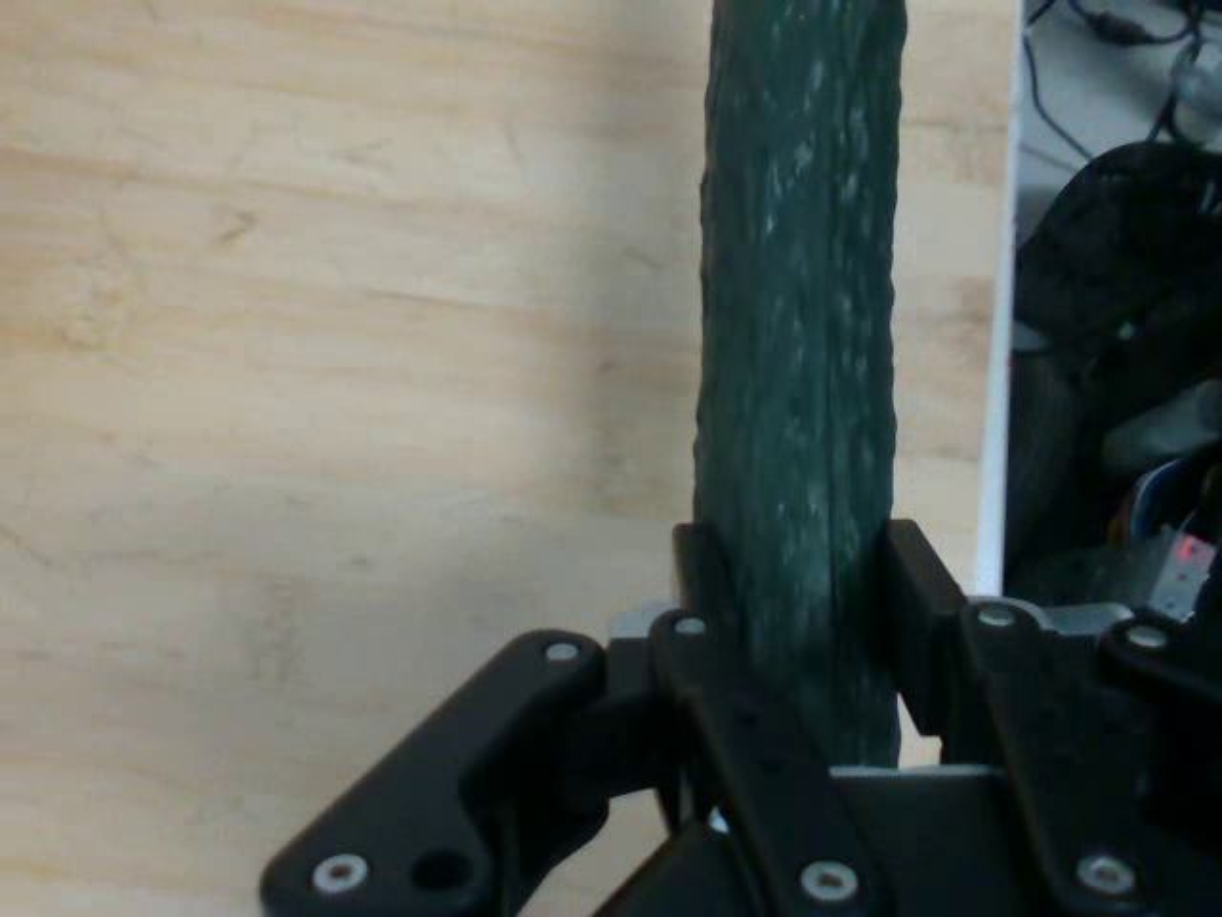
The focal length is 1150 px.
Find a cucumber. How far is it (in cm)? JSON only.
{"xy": [800, 342], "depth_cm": 18.6}
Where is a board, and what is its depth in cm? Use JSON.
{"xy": [342, 381], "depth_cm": 28.5}
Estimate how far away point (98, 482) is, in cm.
27.8
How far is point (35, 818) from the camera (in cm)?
26.2
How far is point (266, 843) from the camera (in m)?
0.26
